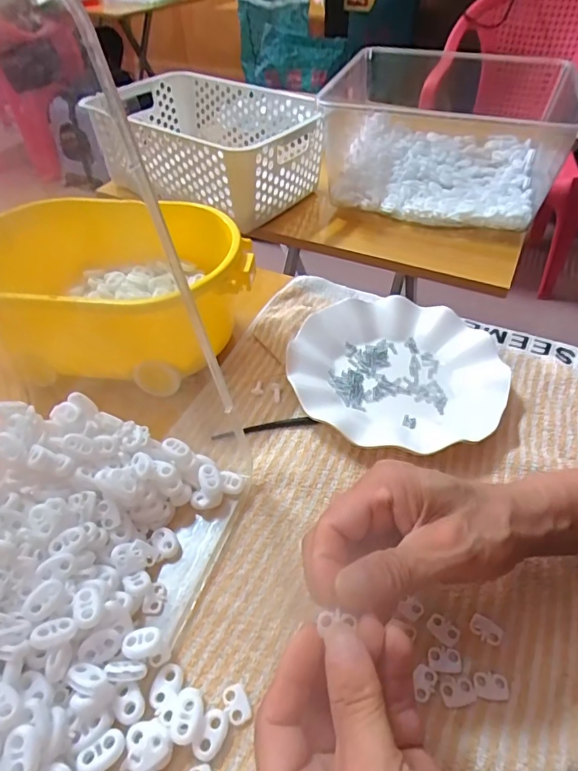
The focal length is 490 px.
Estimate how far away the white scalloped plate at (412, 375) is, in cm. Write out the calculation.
Opposite edges: (286, 375), (511, 375)
True size ~ 20.0 cm
Size in pixels = 511 - 286 = 225 px
Distance = focal length * true size / size in pixels = 490 * 20.0 / 225 = 43.6 cm
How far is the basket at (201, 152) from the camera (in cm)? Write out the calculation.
Opposite edges: (80, 107), (321, 154)
True size ~ 35.1 cm
Size in pixels = sqrt((321 - 80)**2 + (154 - 107)**2) = 246 px
Distance = focal length * true size / size in pixels = 490 * 35.1 / 246 = 69.9 cm
